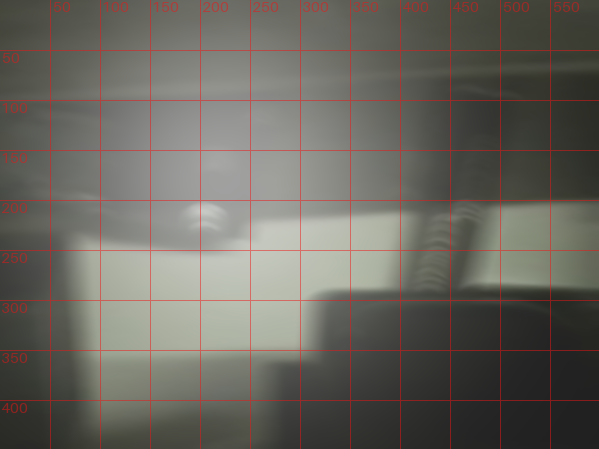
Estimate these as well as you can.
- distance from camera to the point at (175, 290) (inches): 8.6
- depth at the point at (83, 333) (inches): 8.6
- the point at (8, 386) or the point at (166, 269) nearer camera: point at (8, 386)
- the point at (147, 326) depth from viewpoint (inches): 8.6
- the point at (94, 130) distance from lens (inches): 7.7
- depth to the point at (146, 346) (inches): 8.7
